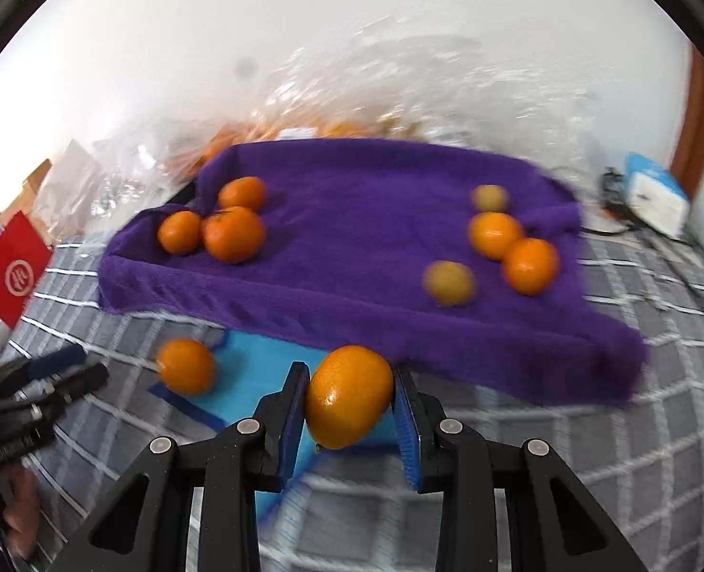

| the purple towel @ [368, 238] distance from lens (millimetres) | 211 |
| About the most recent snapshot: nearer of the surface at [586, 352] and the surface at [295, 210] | surface at [586, 352] |
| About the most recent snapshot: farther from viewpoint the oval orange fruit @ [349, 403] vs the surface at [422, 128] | surface at [422, 128] |
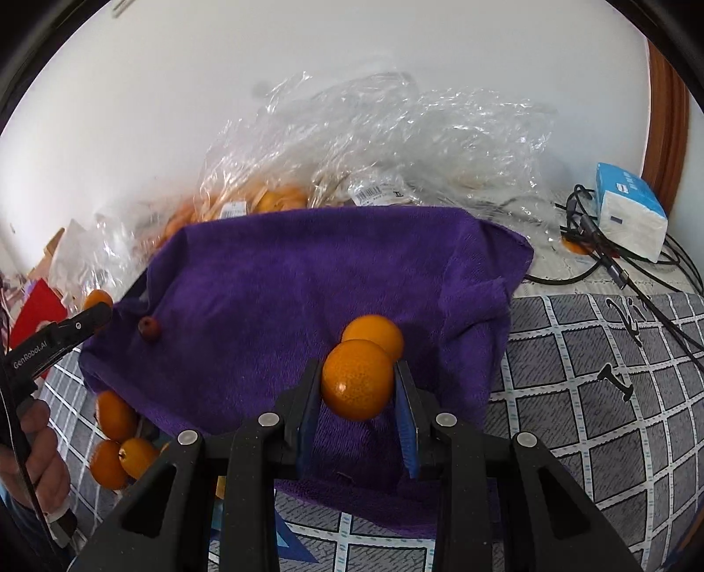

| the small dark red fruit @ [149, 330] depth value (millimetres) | 192 |
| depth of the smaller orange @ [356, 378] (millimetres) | 101 |
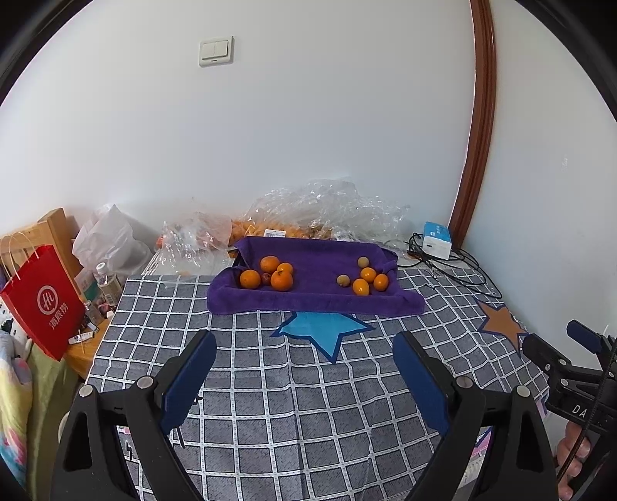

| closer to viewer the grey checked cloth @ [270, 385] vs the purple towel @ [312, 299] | grey checked cloth |
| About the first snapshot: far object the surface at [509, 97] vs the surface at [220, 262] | surface at [509, 97] |
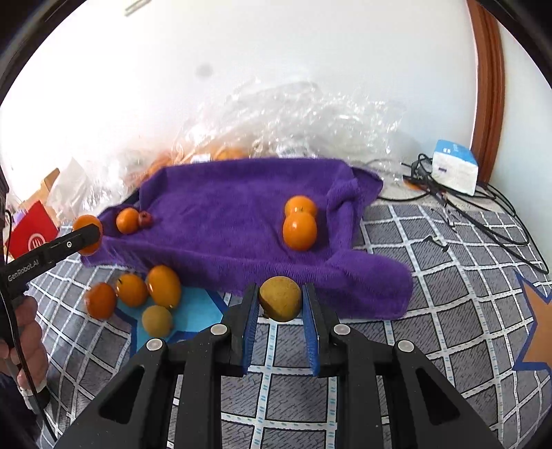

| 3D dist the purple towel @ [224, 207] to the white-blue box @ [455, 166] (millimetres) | 370 |
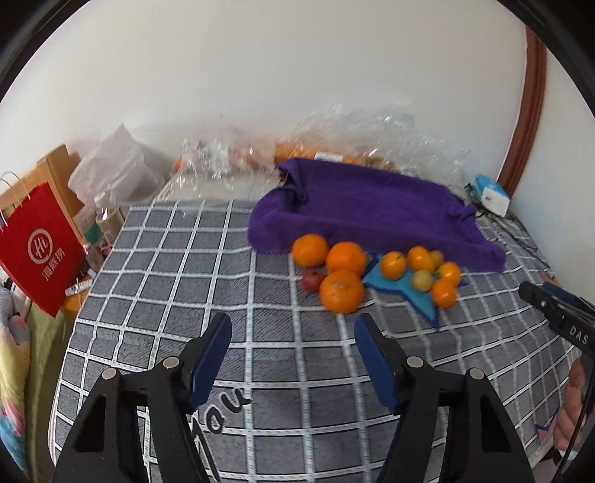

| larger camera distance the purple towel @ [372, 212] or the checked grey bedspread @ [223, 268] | purple towel |
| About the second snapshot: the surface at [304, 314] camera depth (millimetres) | 193 |
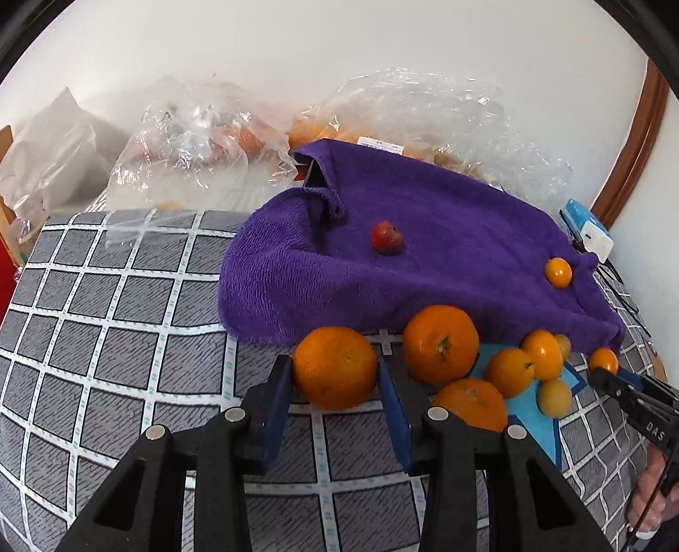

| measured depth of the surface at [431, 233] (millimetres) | 238 |
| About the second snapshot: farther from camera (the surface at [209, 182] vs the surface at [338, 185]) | surface at [209, 182] |
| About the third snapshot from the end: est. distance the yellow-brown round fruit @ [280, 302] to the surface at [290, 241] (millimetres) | 90 |
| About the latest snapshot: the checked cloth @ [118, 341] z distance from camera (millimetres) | 113 |
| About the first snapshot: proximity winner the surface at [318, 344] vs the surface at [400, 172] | surface at [318, 344] |
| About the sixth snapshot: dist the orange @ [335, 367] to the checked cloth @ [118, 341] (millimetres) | 123 |
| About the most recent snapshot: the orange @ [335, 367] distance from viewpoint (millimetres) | 102 |
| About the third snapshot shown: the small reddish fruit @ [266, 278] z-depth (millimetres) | 457 |
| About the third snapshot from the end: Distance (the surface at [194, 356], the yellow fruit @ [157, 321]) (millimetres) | 106 |
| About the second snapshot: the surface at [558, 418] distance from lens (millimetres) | 108 |
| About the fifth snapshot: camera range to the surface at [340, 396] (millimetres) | 152 |
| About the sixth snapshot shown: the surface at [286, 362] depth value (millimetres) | 108 |
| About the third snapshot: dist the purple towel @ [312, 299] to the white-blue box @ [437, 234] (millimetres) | 460 |
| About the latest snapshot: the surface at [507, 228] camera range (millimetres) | 294 |
